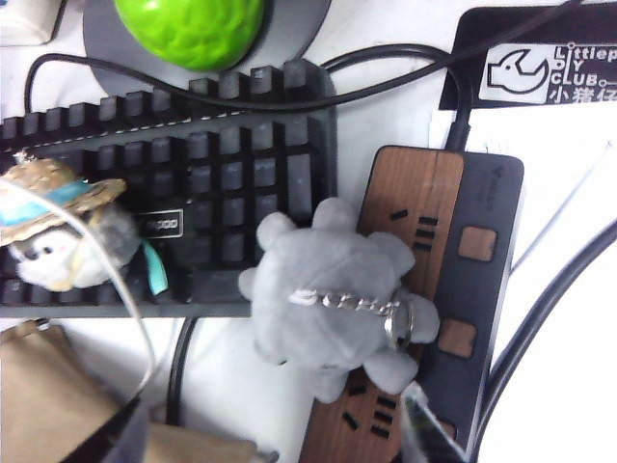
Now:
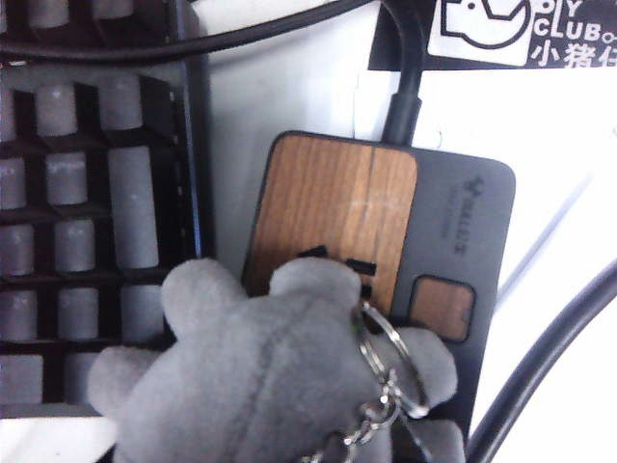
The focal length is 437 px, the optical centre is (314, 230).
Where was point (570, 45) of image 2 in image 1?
[576, 89]
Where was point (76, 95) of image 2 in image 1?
[273, 128]
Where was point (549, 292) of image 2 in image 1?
[562, 249]
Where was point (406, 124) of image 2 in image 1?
[460, 139]
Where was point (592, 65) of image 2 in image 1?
[592, 101]
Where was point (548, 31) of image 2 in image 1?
[560, 80]
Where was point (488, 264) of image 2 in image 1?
[506, 217]
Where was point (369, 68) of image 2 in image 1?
[439, 109]
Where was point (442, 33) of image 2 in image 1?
[488, 85]
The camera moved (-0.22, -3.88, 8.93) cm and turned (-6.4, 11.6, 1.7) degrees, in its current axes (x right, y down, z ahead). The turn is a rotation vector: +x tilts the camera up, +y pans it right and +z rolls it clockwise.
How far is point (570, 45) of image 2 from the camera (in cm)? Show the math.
Match in image 1: (576, 89)
Lens distortion: small
Corrected for the turn = (576, 89) rotated by (6.4, -11.6, -1.7) degrees = (471, 43)
Shift in x = 471 - 570 = -99 px
Pixels from centre = 471 - 314 = 157 px
Depth = (focal length · move right - pixels from centre · move ahead) / shift = (437 · (-0.22) - 157 · 8.93) / (-99) = (-96.14 - 1402.01) / (-99) = -1498.15 / (-99) = 15.1 cm
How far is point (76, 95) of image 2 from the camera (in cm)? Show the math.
Match in image 1: (273, 128)
Lens distortion: small
Corrected for the turn = (273, 128) rotated by (6.4, -11.6, -1.7) degrees = (174, 72)
Shift in x = 174 - 76 = 98 px
Pixels from centre = 174 - 314 = -140 px
Depth = (focal length · move right - pixels from centre · move ahead) / shift = (437 · (-0.22) - (-140) · 8.93) / 98 = (-96.14 - (-1250.2)) / 98 = 1154.06 / 98 = 11.8 cm
